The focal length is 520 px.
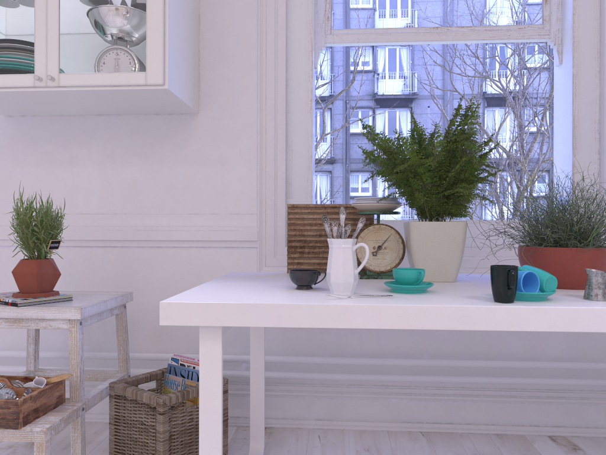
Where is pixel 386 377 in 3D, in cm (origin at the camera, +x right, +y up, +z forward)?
(32, -57, 201)

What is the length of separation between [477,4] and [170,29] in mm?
1280

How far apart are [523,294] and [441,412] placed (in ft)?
3.61

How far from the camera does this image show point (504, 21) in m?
2.19

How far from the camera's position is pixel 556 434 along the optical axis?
196cm

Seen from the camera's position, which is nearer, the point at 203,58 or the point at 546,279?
the point at 546,279

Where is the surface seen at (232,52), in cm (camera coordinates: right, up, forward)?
(-29, 71, 212)

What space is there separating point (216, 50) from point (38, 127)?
81 cm

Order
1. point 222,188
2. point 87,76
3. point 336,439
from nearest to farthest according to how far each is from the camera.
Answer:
point 87,76, point 336,439, point 222,188

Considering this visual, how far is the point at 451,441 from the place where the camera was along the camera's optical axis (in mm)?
1910

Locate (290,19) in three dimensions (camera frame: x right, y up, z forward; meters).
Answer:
(-0.05, 0.85, 2.14)

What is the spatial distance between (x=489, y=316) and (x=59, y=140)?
1855mm

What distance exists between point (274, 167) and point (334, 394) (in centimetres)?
93

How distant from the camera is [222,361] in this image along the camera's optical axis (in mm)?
1138

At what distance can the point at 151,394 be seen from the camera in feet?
5.22

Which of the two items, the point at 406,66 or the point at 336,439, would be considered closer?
the point at 336,439

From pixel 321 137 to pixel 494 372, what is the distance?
87.8 inches

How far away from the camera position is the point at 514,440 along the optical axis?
1.92 meters

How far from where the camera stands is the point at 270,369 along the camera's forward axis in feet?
6.92

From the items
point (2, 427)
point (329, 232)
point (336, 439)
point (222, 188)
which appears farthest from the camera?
point (222, 188)

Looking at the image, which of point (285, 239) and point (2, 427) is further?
point (285, 239)

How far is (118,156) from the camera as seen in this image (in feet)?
7.07

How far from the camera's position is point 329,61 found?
5431mm
